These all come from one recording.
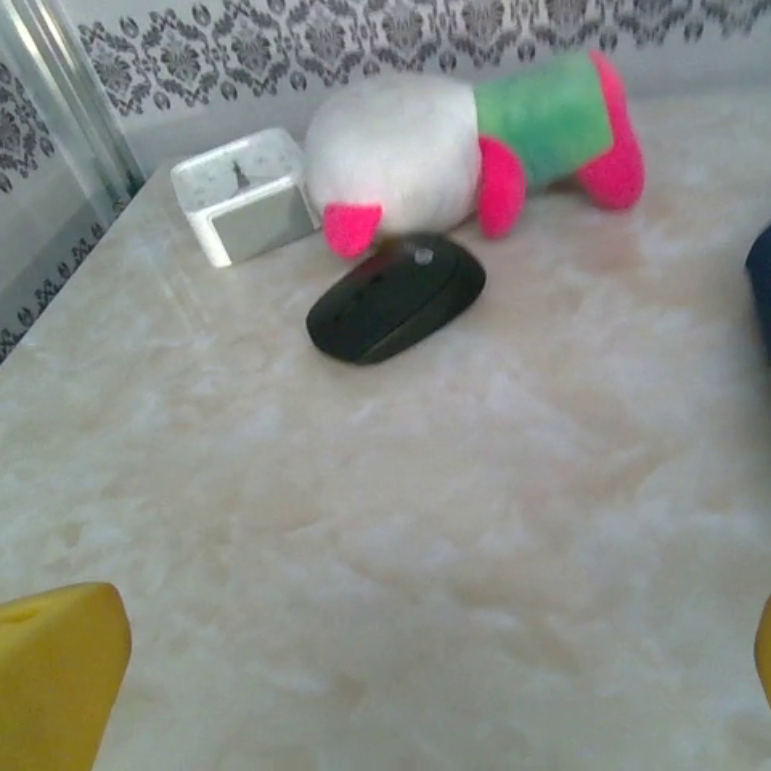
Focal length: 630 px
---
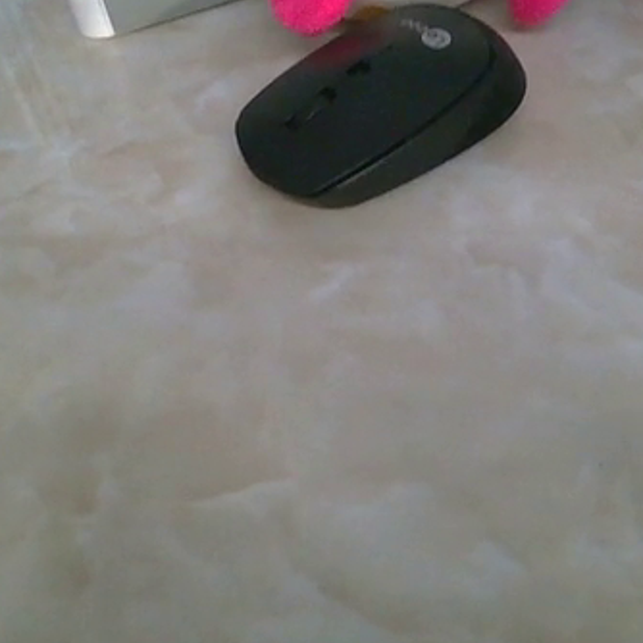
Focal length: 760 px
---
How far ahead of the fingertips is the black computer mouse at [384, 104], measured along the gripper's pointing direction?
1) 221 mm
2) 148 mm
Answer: 2
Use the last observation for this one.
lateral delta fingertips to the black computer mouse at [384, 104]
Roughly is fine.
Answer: 13 mm to the right.
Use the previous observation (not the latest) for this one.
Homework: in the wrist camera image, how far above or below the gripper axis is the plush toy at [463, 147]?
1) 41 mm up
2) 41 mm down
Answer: 1
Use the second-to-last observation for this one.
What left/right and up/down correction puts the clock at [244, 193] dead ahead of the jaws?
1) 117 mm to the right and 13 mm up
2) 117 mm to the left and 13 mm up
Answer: 2
